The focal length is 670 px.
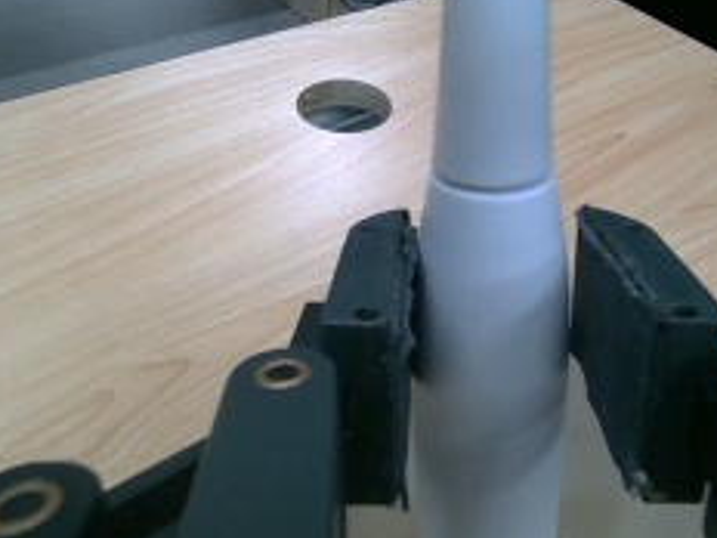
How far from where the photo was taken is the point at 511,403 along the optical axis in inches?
3.74

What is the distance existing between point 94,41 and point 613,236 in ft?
5.282

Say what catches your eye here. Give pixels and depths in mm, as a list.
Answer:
- stick (496, 91): 86 mm

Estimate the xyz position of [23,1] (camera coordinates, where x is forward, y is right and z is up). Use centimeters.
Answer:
(160.0, -77.6, 62.4)

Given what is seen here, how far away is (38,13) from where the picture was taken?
156.6 centimetres

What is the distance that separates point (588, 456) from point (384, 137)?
0.182 m

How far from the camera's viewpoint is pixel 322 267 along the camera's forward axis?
0.885ft

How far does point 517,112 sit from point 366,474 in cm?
5.0

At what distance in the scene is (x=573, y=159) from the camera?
1.068 ft

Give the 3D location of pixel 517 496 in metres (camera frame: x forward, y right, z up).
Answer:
(0.104, 0.025, -0.035)

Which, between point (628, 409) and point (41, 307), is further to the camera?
point (41, 307)

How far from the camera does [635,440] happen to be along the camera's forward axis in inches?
3.08

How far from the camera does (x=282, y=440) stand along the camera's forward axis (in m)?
0.063

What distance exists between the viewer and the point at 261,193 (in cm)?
29.9

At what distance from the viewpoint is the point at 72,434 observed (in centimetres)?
21.9

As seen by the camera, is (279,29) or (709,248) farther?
(279,29)

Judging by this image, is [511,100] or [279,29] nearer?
[511,100]

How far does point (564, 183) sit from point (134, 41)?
1410 mm
